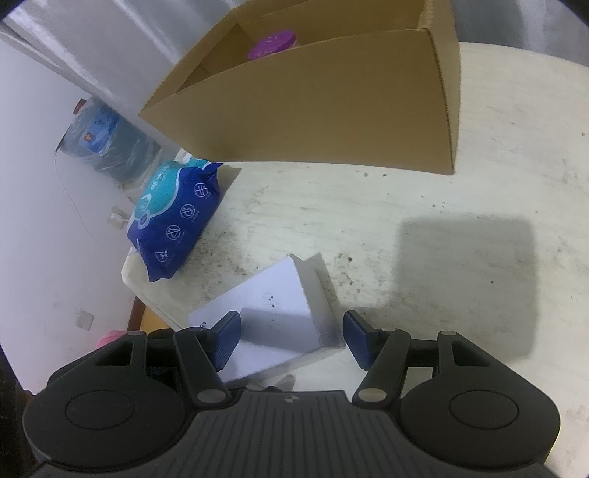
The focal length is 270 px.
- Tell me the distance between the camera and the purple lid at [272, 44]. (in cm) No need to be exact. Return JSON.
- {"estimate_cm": 27}
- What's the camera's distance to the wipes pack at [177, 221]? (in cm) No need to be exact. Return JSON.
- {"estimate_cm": 27}
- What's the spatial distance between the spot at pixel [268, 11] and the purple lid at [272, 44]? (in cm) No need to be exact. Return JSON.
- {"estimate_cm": 8}
